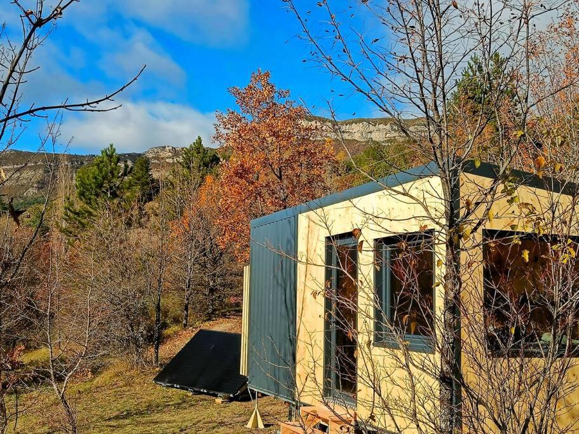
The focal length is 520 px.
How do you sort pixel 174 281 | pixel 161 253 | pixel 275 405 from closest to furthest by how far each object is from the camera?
pixel 275 405
pixel 161 253
pixel 174 281

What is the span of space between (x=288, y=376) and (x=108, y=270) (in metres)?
9.77

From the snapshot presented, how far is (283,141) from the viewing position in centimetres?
1661

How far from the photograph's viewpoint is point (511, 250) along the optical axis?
5.80m

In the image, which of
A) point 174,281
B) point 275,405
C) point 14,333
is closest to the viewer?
point 275,405

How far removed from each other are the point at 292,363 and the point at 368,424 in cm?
393

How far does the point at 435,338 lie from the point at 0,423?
161 inches

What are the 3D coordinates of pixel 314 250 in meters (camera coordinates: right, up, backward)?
(0.33, -0.44, -6.82)

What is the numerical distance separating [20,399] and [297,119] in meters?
11.5

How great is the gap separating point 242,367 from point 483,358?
21.9 feet

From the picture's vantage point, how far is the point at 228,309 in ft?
75.2

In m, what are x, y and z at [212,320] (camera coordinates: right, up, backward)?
(-3.19, -4.29, -21.69)

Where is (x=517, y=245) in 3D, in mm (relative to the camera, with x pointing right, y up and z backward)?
(2430, -305, -5574)

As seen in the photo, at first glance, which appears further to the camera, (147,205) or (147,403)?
(147,205)

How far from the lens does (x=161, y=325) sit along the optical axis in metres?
22.1

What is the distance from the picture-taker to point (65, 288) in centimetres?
1756

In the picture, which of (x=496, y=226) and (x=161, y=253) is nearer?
(x=496, y=226)

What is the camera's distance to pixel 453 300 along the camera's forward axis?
2.76m

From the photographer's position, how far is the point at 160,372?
1369cm

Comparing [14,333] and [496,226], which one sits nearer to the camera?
[496,226]

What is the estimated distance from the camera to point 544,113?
10.3 metres

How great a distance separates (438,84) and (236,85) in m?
15.0

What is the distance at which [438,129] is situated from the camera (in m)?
2.95
